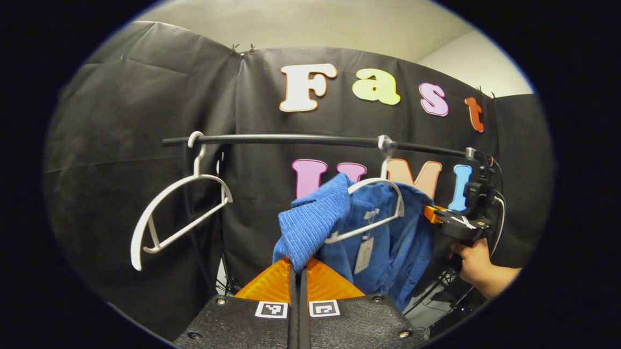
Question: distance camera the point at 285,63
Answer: Roughly 30.0 inches.

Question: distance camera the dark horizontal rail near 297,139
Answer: Roughly 11.0 inches.

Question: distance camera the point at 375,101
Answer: Roughly 27.7 inches.

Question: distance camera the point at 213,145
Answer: Roughly 25.2 inches.

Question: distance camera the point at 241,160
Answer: Roughly 28.8 inches.

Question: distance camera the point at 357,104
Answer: Roughly 28.1 inches.

